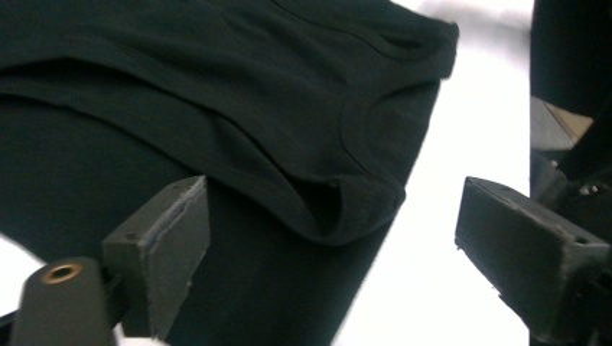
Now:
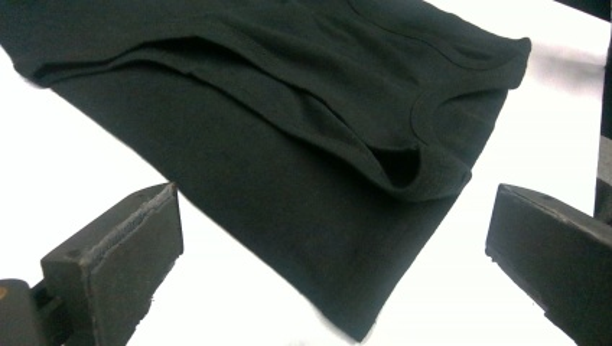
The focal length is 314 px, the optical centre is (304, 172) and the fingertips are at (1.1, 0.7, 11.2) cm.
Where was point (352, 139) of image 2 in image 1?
[269, 171]
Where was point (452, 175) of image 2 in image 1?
[381, 206]
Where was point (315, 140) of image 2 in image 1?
[226, 178]
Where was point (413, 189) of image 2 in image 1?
[338, 235]
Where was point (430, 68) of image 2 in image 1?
[358, 63]
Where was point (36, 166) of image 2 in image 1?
out of view
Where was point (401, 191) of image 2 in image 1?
[325, 239]
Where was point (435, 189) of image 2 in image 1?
[363, 227]
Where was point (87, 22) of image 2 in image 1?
out of view
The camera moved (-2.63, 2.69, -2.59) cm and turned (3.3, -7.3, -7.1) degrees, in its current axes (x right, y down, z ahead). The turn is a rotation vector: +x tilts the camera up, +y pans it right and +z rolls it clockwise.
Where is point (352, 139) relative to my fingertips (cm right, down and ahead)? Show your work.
In image 1: (269, 171)
Lens distortion: small
Corrected for the turn = (269, 171) rotated by (-3.3, 7.3, 7.1) degrees = (308, 187)
Disparity in y = 187 - 139 = 48 px
Pixels from centre = 187 - 172 = 15 px
Depth = (focal length * move down - pixels from centre * move ahead) / disparity = (314 * 2.69 - 15 * (-2.59)) / 48 = (844.66 - (-38.85)) / 48 = 883.51 / 48 = 18.4 cm
Right of the camera = (x - centre x) * depth / focal length = (352 - 304) * 18.4 / 314 = 2.8 cm
Down from the camera = (y - centre y) * depth / focal length = (139 - 172) * 18.4 / 314 = -1.9 cm
Offset = (right, down, depth) - fingertips = (2.8, -1.9, 18.4) - (1.1, 0.7, 11.2) = (1.7, -2.6, 7.2) cm
Between the fingers? no
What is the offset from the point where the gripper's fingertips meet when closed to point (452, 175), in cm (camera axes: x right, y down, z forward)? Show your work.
In image 1: (381, 206)
Lens distortion: small
Corrected for the turn = (381, 206) rotated by (-3.3, 7.3, 7.1) degrees = (420, 238)
Disparity in y = 238 - 175 = 63 px
Pixels from centre = 238 - 172 = 66 px
Depth = (focal length * move down - pixels from centre * move ahead) / disparity = (314 * 2.69 - 66 * (-2.59)) / 63 = (844.66 - (-170.94)) / 63 = 1015.6 / 63 = 16.1 cm
Right of the camera = (x - centre x) * depth / focal length = (452 - 304) * 16.1 / 314 = 7.6 cm
Down from the camera = (y - centre y) * depth / focal length = (175 - 172) * 16.1 / 314 = 0.2 cm
Offset = (right, down, depth) - fingertips = (7.6, 0.2, 16.1) - (1.1, 0.7, 11.2) = (6.5, -0.5, 4.9) cm
Between the fingers? no
